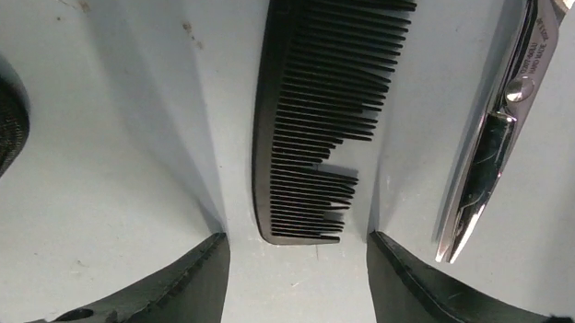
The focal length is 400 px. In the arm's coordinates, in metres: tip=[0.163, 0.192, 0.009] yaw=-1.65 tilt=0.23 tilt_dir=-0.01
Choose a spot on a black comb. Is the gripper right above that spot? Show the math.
Black comb: pixel (337, 23)
Going straight down, the gripper lands at: (297, 240)
Gap right in the image: about 0.011 m
Gap up in the image: about 0.078 m
Image right, in the arm's axes = (cos(yaw), sin(yaw)) = (cos(-1.65), sin(-1.65)) = (-0.079, -0.997)
Image up, in the arm's axes = (-sin(yaw), cos(yaw)) = (0.997, -0.079)
Move = gap right * image right + gap up * image up = 0.011 * (-0.079, -0.997) + 0.078 * (0.997, -0.079) = (0.077, -0.017) m
Goal = tip + move = (0.163, 0.192) + (0.077, -0.017) = (0.240, 0.175) m
Distance to move = sqrt(0.077^2 + (-0.017)^2) = 0.079 m
Lined up (within 0.02 m)? 0.079 >= 0.02, so no
